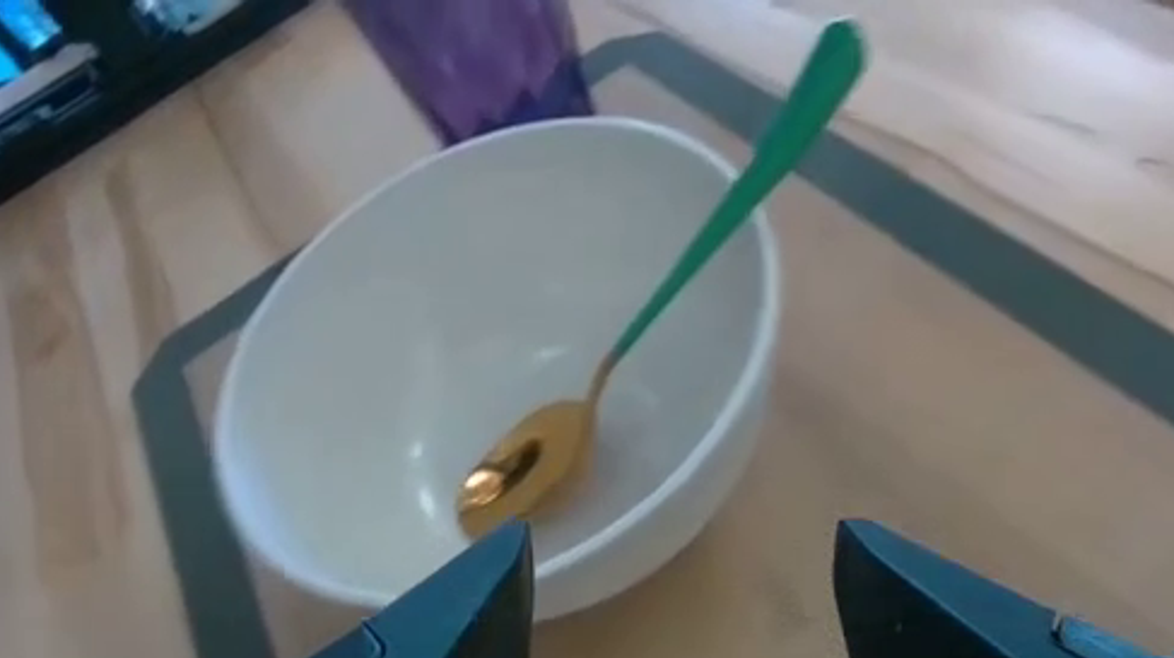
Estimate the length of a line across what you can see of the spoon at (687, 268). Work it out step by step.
Physical size ≈ 16.2 cm
Edges: (473, 537), (862, 49)
Size in the image = √((862 − 473)² + (537 − 49)²) = 624 px
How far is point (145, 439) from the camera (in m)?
0.325
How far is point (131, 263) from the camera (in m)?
0.404
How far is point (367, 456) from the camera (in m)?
0.231
